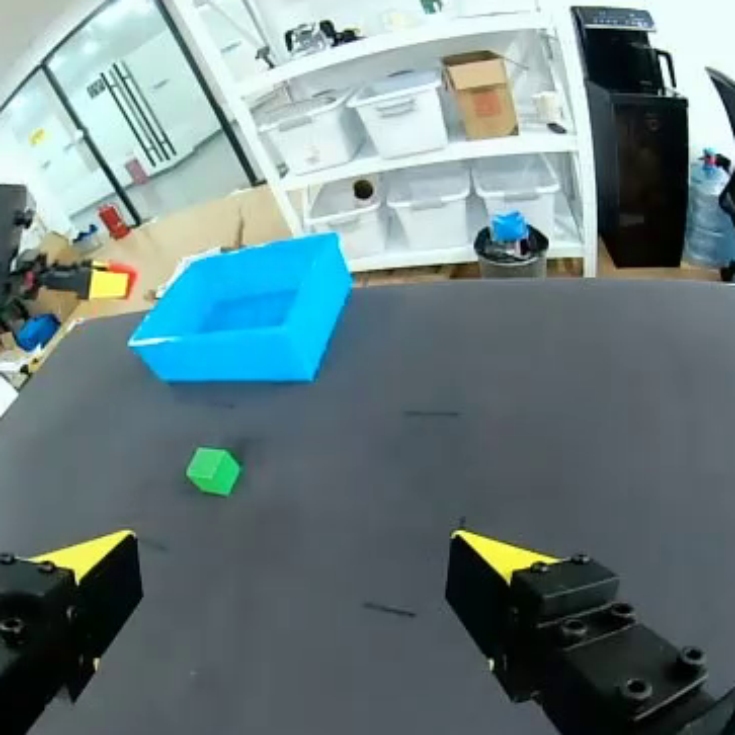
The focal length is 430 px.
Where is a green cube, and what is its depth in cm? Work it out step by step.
Pixel: (215, 470)
Opposite edges: (190, 458), (237, 482)
Size in pixels = sqrt((237 - 190)**2 + (482 - 458)**2) = 53 px
Actual size ~ 4.6 cm
Depth = focal length * actual size / size in pixels = 430 * 4.6 / 53 = 37.3 cm
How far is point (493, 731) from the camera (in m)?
0.167
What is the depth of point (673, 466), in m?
0.218
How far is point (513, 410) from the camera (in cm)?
31.0
